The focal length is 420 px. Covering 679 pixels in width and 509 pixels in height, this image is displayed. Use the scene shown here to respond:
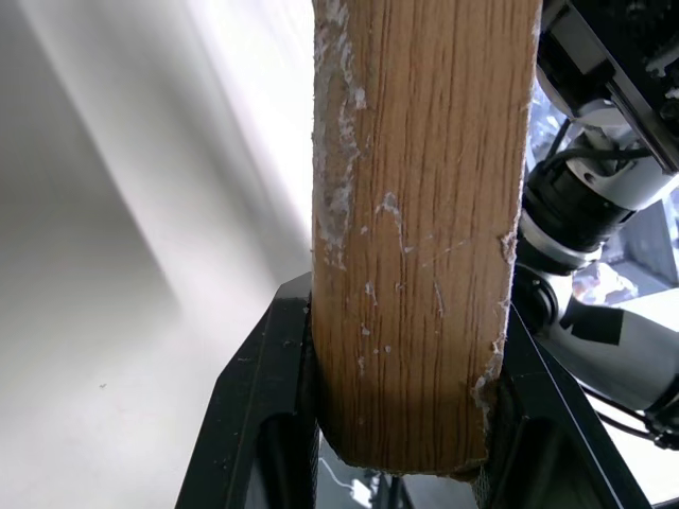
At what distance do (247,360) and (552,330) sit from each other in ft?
1.07

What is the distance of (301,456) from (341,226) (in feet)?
0.12

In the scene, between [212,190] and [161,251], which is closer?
[161,251]

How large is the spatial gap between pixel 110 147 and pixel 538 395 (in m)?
0.16

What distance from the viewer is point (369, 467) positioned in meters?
0.07

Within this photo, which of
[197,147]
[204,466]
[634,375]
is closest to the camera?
[204,466]

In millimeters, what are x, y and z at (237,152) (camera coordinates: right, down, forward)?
(-64, -65, 262)

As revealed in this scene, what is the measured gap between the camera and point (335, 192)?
0.06 meters

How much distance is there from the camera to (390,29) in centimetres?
5.9

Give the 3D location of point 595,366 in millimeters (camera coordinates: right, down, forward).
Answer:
(200, 86, 324)

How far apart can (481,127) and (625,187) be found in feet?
0.88

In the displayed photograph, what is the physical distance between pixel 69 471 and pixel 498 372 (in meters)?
0.12

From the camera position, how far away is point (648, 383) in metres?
0.31

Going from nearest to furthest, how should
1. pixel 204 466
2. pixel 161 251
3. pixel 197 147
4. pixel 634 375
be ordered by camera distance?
pixel 204 466 → pixel 161 251 → pixel 197 147 → pixel 634 375

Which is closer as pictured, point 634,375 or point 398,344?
point 398,344

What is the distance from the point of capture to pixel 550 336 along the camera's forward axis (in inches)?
13.18

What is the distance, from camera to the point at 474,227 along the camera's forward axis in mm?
61

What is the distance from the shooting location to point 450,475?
0.07 m

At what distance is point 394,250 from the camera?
62mm

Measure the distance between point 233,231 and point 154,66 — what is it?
3.53 inches

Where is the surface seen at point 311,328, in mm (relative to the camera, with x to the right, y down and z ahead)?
(-5, 13, 75)

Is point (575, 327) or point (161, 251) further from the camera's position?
point (575, 327)

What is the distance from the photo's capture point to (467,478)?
6.9 cm
